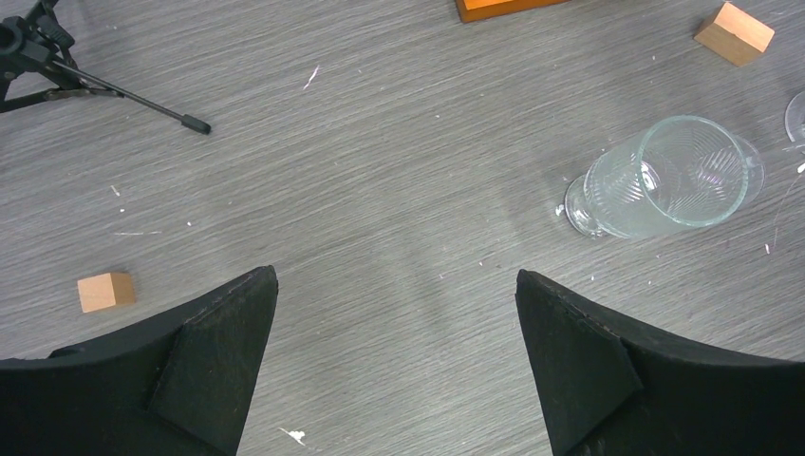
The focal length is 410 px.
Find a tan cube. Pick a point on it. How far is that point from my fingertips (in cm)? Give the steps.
Where the fingertips would meet: pixel (393, 279), depth ≈ 14.9 cm
Tan cube: pixel (107, 289), depth ≈ 29.9 cm
Forward = object depth - fingertip depth = 29.9 - 14.9 = 15.0 cm
Right of the fingertips ≈ -21.4 cm
Down from the fingertips ≈ 2.6 cm
Total distance = √(forward² + right² + down²) = √(15.0² + (-21.4)² + 2.6²) = 26.3 cm
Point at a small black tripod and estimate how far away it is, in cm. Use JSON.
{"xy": [34, 38], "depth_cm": 27.9}
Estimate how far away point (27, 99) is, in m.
0.32
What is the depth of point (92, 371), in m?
0.06
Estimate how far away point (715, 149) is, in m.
0.25
